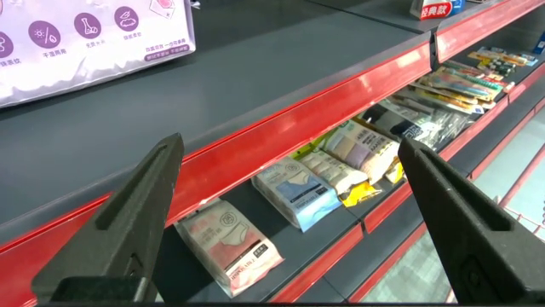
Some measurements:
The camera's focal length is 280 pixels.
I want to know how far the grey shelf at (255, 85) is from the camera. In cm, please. about 26.5 cm
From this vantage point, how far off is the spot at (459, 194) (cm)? about 9.4 cm
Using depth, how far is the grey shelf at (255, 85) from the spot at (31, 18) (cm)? about 18.1 cm
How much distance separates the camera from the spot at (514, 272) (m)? about 0.067 m
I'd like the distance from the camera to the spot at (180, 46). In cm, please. about 28.2 cm
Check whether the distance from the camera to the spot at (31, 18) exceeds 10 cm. yes
